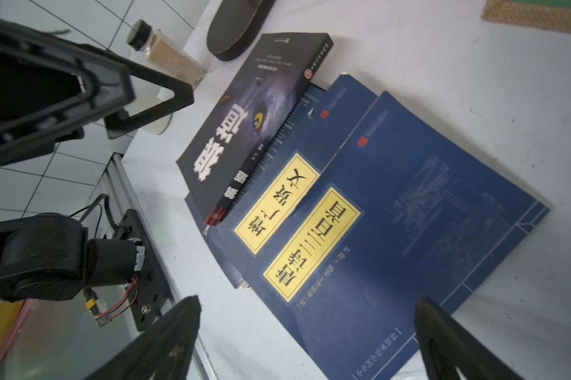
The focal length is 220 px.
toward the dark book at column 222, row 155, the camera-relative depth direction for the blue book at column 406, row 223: farther
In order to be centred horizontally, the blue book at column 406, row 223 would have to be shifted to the left.
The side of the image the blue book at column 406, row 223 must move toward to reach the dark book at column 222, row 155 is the left.
